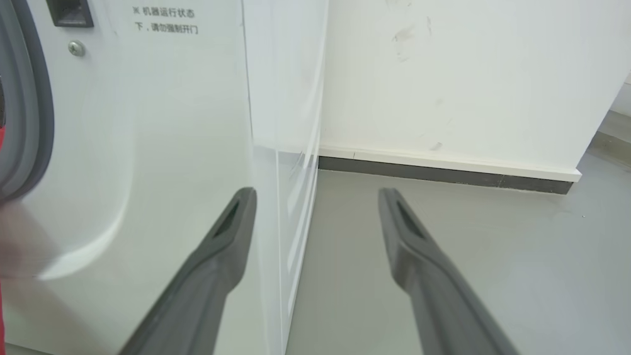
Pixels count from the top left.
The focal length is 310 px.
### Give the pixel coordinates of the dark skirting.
<446, 174>

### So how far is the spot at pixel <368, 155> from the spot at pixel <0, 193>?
It comes to 72.5 cm.

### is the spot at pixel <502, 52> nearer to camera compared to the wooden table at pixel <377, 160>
I don't see the wooden table anywhere in the frame.

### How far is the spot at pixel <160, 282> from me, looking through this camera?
It's roughly 26.4 cm from the lens.

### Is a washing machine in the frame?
Yes.

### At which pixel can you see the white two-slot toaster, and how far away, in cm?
I don't see the white two-slot toaster anywhere in the frame.

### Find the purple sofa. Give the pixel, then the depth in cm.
The camera can't see the purple sofa from here.

